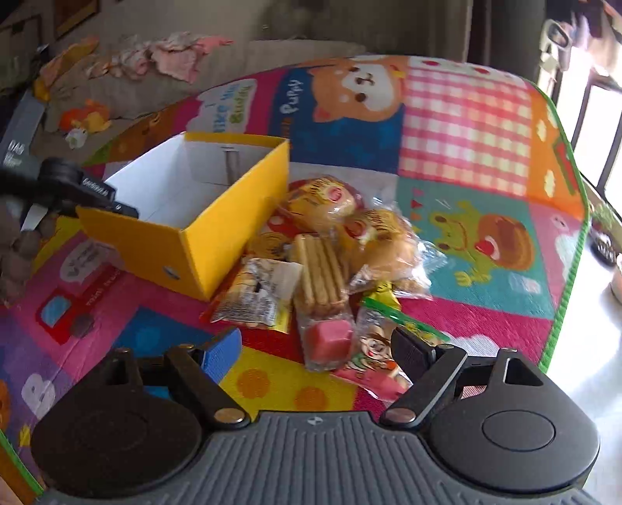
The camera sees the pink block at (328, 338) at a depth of 19.1 centimetres.
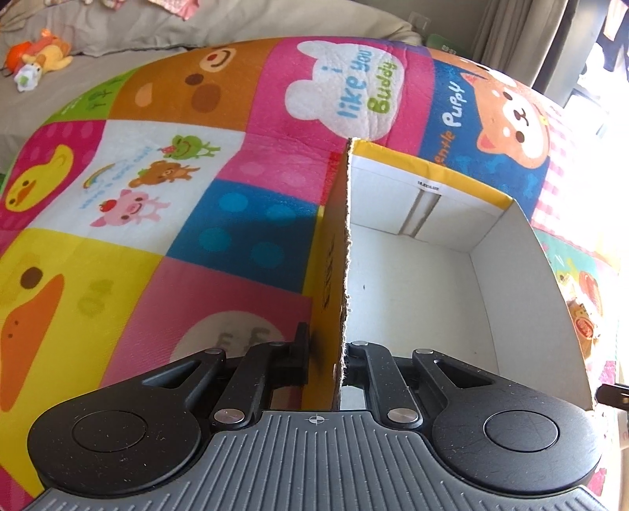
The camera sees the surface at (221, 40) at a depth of 71.2 centimetres.
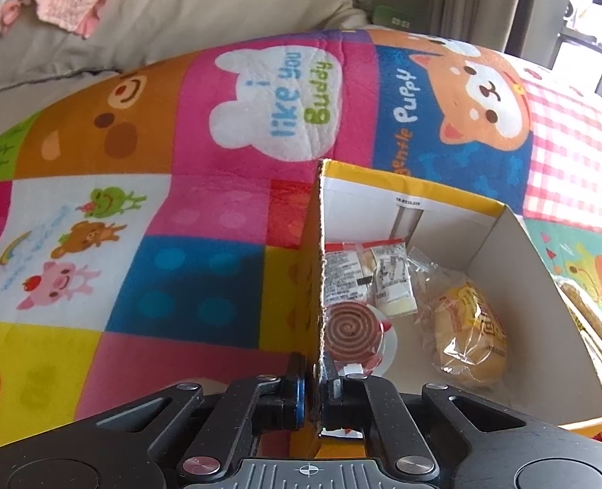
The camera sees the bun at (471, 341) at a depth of 19.8 centimetres.
